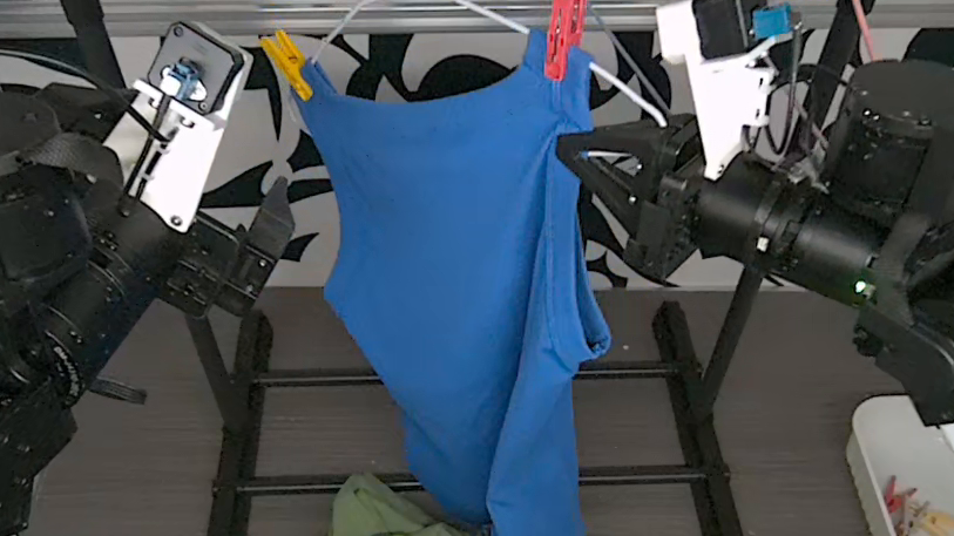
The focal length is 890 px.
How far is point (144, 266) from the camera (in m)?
0.420
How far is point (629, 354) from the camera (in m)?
1.174
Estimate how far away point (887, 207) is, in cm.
41.5
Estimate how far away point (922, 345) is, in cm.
40.4
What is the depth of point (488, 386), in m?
0.727
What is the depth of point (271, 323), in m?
1.179
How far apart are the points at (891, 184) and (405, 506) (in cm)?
61.2
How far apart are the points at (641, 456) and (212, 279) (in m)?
0.712
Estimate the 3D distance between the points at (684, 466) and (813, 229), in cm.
64.4
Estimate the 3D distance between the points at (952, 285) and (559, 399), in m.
0.304
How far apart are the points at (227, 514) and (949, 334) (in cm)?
76.3
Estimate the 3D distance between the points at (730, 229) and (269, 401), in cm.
75.4
